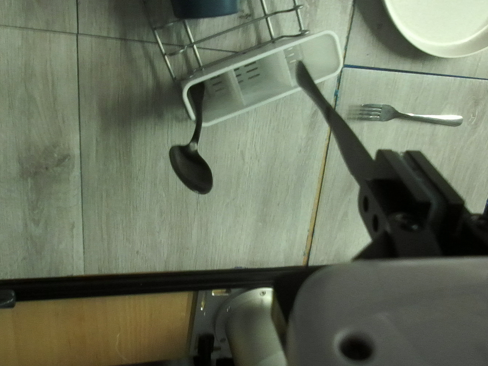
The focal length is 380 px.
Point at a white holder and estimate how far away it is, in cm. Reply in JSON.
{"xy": [262, 76], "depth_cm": 39.3}
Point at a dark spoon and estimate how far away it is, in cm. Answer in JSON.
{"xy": [191, 169], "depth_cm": 28.7}
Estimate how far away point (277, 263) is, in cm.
56.7
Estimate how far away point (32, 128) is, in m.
0.410
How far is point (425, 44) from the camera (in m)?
0.484
